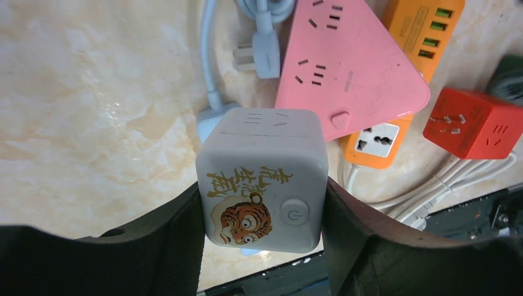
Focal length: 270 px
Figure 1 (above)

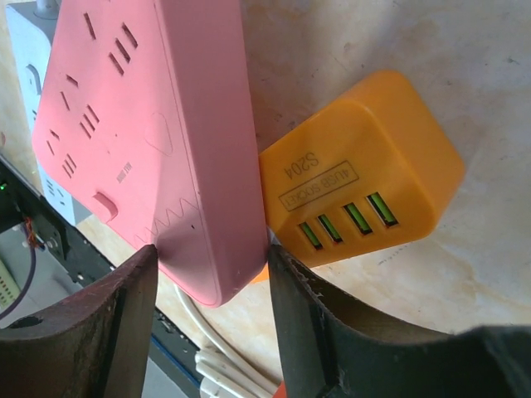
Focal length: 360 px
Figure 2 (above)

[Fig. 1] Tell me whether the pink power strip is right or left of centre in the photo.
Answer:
right
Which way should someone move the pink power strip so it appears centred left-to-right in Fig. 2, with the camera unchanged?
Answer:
right
